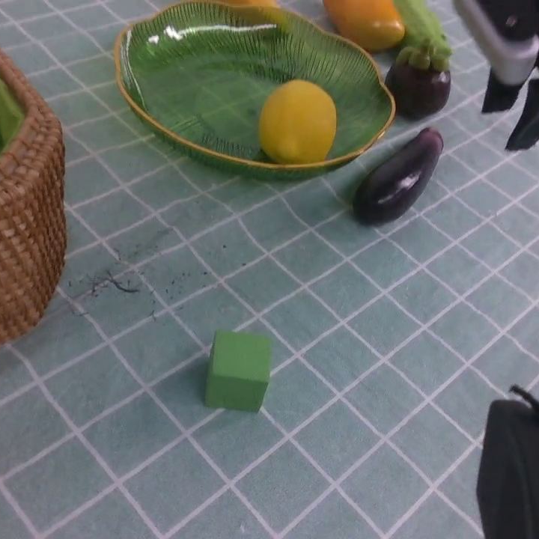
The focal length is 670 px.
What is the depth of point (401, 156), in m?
0.586
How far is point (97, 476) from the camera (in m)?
0.390
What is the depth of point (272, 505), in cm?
39.8
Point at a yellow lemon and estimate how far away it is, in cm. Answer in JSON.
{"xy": [299, 113], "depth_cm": 54.0}
